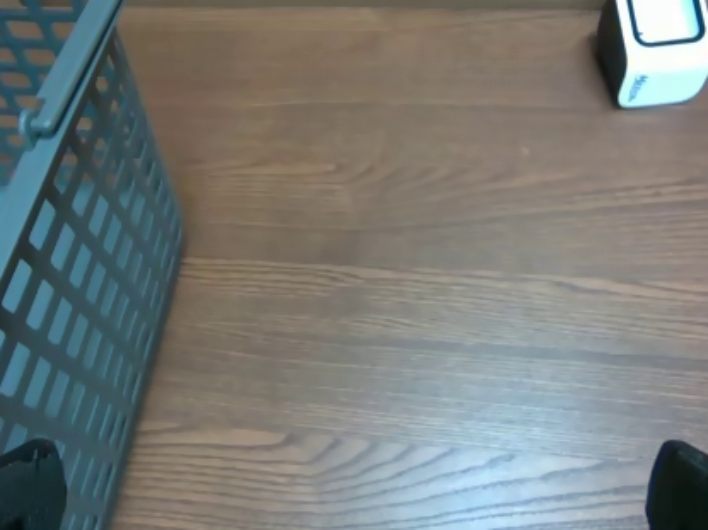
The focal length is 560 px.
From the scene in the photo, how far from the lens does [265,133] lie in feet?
2.018

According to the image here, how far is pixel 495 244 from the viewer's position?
21.02 inches

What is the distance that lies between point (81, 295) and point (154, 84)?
0.415 metres

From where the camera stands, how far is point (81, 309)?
1.083 feet

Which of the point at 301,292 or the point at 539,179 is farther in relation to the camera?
the point at 539,179

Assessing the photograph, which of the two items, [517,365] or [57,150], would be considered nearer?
[57,150]

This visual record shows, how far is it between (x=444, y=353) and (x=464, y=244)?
11.3cm

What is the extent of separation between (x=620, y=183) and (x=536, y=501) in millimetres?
323

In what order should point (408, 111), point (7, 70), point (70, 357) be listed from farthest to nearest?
point (408, 111)
point (7, 70)
point (70, 357)

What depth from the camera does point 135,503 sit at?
1.440ft

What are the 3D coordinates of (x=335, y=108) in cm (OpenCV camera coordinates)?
(-2.1, -17.6, 62.7)

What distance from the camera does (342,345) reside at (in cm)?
49.5

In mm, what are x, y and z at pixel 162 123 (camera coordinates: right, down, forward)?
(-218, -161, 631)

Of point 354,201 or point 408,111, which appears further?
point 408,111

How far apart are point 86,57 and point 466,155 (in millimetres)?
389

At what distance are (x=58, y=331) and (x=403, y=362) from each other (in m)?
0.277

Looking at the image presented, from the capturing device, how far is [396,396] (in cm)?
47.1

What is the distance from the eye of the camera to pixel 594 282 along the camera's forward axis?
510mm

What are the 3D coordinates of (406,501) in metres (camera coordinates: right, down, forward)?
(0.041, 0.186, 0.431)

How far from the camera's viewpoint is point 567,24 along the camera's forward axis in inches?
26.41

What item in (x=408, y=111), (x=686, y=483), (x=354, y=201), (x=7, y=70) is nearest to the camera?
(x=686, y=483)

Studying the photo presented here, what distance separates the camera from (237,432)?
1.517 ft

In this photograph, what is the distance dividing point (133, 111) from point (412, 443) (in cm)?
33.1
